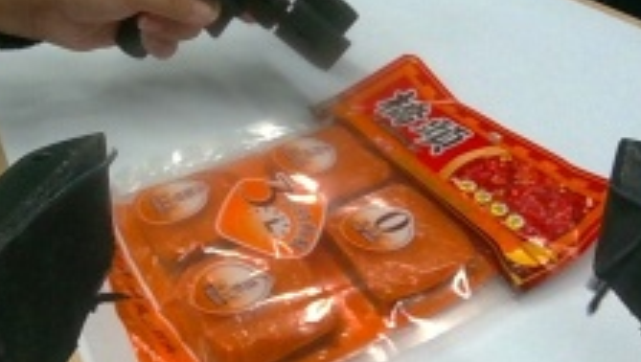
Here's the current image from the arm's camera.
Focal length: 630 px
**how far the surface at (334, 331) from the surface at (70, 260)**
approx. 0.207 meters

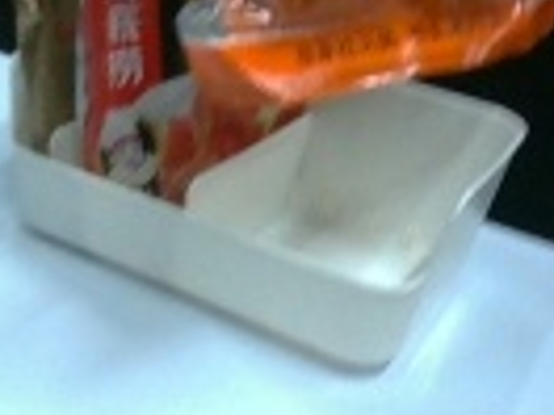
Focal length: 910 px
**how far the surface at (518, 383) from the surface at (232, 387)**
approx. 0.136 meters

